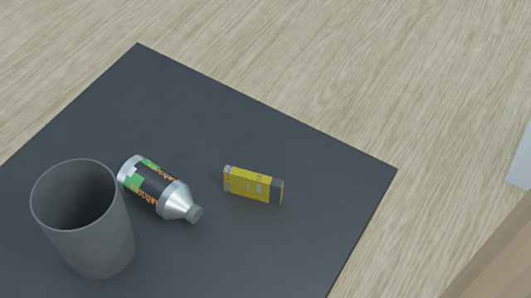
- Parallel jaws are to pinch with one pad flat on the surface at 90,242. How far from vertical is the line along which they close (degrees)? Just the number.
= 89
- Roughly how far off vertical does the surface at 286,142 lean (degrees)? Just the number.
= 90
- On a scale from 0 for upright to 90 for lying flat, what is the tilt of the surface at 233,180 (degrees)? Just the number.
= 0
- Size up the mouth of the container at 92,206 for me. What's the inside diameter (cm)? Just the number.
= 11.1
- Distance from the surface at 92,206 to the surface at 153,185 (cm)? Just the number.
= 10.3
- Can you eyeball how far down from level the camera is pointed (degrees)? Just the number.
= 55
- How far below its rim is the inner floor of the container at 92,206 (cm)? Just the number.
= 17.1
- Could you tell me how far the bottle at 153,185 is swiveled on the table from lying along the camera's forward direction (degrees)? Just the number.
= 58
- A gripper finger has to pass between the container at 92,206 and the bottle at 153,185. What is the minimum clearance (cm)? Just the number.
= 3.5
